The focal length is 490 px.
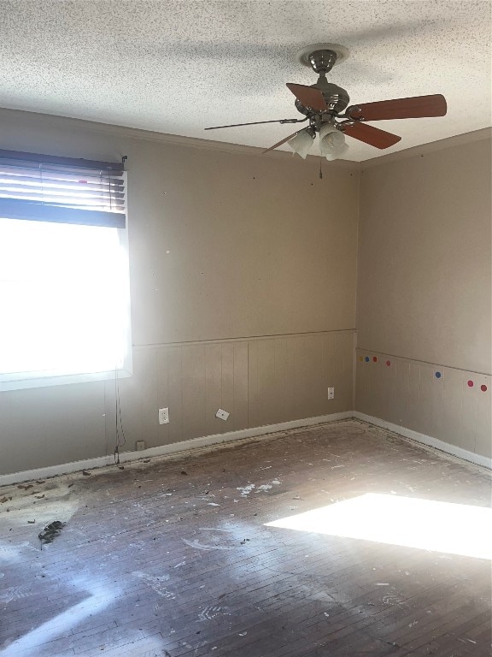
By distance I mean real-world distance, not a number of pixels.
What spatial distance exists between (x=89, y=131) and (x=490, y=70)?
8.64ft

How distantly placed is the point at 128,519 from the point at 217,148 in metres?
2.92

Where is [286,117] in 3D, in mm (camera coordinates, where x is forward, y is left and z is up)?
(3486, -287, 1488)

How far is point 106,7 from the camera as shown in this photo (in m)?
2.01

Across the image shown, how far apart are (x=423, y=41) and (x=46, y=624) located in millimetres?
3118

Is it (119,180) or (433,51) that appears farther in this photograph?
(119,180)

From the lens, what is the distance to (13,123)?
3328 mm

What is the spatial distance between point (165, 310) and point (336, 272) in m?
1.82

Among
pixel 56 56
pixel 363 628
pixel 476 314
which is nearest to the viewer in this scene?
pixel 363 628

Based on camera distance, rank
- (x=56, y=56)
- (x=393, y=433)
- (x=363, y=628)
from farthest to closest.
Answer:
1. (x=393, y=433)
2. (x=56, y=56)
3. (x=363, y=628)

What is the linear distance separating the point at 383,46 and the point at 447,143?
1864 millimetres

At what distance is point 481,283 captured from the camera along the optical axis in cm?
381

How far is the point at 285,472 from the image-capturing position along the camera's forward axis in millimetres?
3715

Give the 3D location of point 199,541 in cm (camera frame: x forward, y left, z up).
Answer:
(275, 26, -119)

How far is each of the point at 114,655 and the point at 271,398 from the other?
2839 mm

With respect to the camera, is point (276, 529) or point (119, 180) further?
point (119, 180)

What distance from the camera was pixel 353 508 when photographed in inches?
124

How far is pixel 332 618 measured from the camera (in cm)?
215

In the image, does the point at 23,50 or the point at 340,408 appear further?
the point at 340,408

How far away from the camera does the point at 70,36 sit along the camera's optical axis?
2262 mm

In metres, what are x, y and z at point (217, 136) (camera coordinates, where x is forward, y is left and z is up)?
(3.95, 0.23, 1.54)

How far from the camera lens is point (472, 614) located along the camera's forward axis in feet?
7.13

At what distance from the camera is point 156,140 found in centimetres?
385
